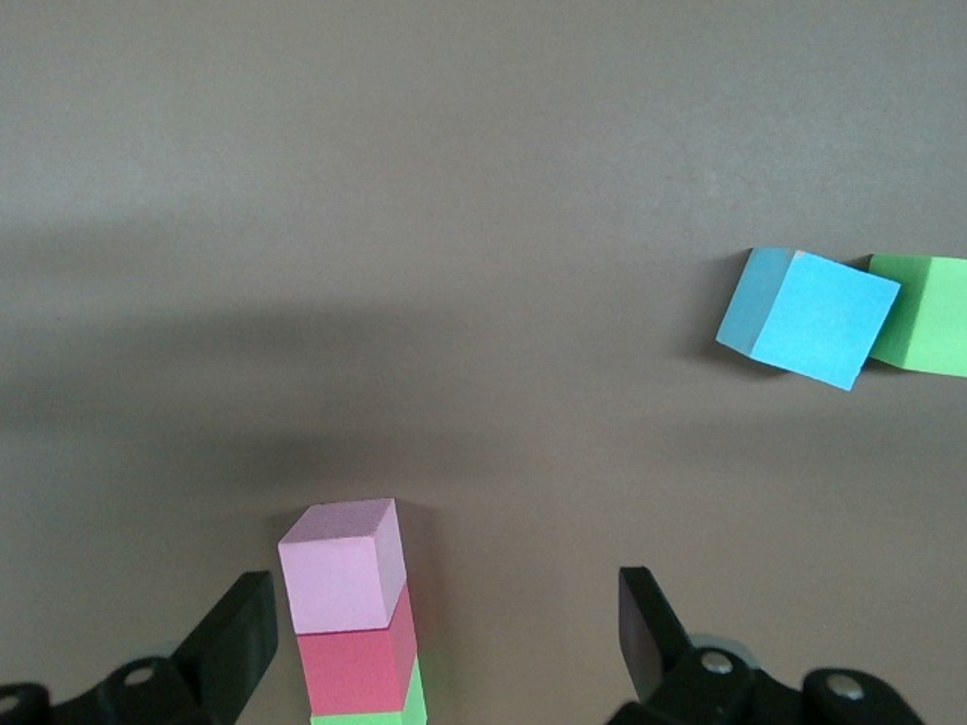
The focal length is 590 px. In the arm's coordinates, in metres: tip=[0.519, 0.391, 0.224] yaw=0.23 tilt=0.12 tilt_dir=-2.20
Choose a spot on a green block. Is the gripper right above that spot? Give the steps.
Green block: at (922, 339)
Where the gripper would land: (497, 389)
Offset right in the picture ≈ 0.227 m
Offset up in the picture ≈ 0.041 m
Picture right, in the arm's axes = (cos(yaw), sin(yaw)) = (cos(0.23), sin(0.23)) = (0.974, 0.228)
Picture up, in the arm's axes = (-sin(yaw), cos(yaw)) = (-0.228, 0.974)
Move = offset right × picture right + offset up × picture up = 0.227 × (0.974, 0.228) + 0.041 × (-0.228, 0.974) = (0.212, 0.092) m
Target = tip + move = (0.519, 0.391) + (0.212, 0.092) = (0.731, 0.483) m
Length of the move = √(0.212² + 0.092²) = 0.231 m
Lined up (within 0.02 m)? 0.231 ≥ 0.02, so no
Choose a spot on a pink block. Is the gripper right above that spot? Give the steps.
Pink block: at (340, 555)
Where the gripper would land: (497, 389)
Offset right in the picture ≈ -0.091 m
Offset up in the picture ≈ -0.087 m
Picture right, in the arm's axes = (cos(yaw), sin(yaw)) = (cos(0.23), sin(0.23)) = (0.974, 0.228)
Picture up, in the arm's axes = (-sin(yaw), cos(yaw)) = (-0.228, 0.974)
Move = offset right × picture right + offset up × picture up = -0.091 × (0.974, 0.228) + (-0.087) × (-0.228, 0.974) = (-0.069, -0.105) m
Target = tip + move = (0.519, 0.391) + (-0.069, -0.105) = (0.450, 0.286) m
Length of the move = √((-0.069)² + (-0.105)²) = 0.126 m
Lined up (within 0.02 m)? 0.126 ≥ 0.02, so no
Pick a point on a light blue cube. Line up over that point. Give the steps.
Light blue cube: at (807, 313)
Where the gripper would land: (497, 389)
Offset right in the picture ≈ 0.167 m
Offset up in the picture ≈ 0.055 m
Picture right, in the arm's axes = (cos(yaw), sin(yaw)) = (cos(0.23), sin(0.23)) = (0.974, 0.228)
Picture up, in the arm's axes = (-sin(yaw), cos(yaw)) = (-0.228, 0.974)
Move = offset right × picture right + offset up × picture up = 0.167 × (0.974, 0.228) + 0.055 × (-0.228, 0.974) = (0.150, 0.092) m
Target = tip + move = (0.519, 0.391) + (0.150, 0.092) = (0.669, 0.483) m
Length of the move = √(0.150² + 0.092²) = 0.176 m
Already lined up (within 0.02 m)? 0.176 ≥ 0.02, so no
